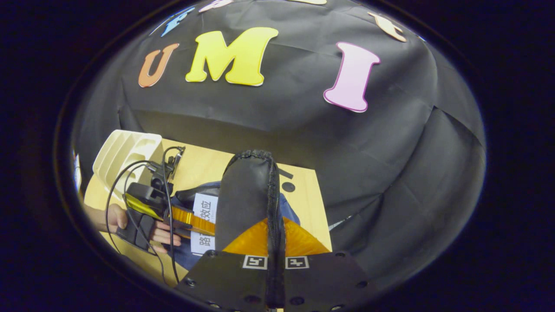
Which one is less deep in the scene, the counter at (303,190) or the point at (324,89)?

point at (324,89)

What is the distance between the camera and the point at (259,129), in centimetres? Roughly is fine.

53

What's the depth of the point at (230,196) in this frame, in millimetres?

154

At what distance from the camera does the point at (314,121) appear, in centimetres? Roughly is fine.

47

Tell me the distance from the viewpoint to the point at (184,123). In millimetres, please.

550

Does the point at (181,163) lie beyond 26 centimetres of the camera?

yes

